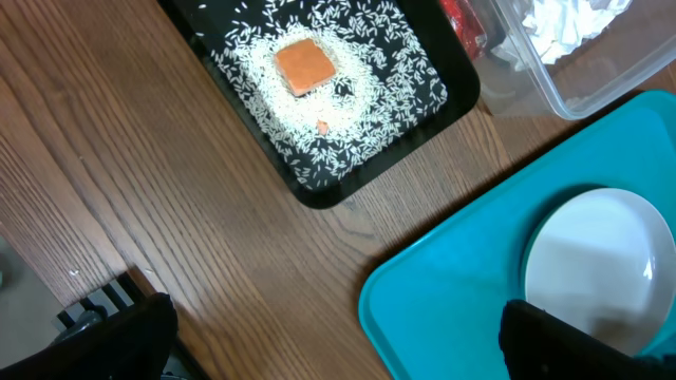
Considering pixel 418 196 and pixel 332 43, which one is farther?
pixel 418 196

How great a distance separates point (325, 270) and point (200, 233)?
12.0 centimetres

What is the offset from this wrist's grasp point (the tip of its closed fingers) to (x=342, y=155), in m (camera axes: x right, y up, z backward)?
(0.004, 0.067, -0.222)

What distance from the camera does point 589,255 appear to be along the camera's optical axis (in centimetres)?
37.4

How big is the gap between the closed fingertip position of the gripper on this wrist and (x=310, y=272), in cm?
23.8

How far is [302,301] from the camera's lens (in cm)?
32.9

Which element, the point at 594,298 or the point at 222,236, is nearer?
the point at 222,236

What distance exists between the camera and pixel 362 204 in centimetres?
32.9

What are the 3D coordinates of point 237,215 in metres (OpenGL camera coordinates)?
(-0.092, -0.022, -0.310)

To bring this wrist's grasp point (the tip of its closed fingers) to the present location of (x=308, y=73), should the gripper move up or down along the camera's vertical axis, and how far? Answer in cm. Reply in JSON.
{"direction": "up", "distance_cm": 13.1}

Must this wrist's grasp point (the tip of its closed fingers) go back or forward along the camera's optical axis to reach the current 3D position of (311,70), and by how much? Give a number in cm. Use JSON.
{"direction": "forward", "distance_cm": 18.6}

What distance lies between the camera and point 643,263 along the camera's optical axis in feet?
1.269

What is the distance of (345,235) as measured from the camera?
1.081 feet

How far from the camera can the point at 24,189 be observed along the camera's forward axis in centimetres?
27.8

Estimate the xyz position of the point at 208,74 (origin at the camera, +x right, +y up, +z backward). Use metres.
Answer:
(-0.112, 0.100, -0.292)

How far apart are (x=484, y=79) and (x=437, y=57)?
0.049 m

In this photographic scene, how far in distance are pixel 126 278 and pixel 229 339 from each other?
0.107 metres

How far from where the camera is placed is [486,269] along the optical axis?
1.178 feet

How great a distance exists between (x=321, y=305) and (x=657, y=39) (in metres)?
0.382

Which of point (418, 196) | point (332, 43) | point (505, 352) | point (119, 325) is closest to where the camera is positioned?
point (119, 325)

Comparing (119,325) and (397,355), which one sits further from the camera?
(397,355)

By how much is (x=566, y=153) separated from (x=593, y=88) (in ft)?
0.243

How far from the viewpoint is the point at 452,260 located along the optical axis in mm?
351

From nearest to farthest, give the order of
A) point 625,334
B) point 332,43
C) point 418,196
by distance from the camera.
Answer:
point 332,43 < point 418,196 < point 625,334

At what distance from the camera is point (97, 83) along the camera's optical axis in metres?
0.279

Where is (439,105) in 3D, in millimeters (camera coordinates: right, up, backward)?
(96, 83, -328)

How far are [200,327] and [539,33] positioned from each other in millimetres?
400
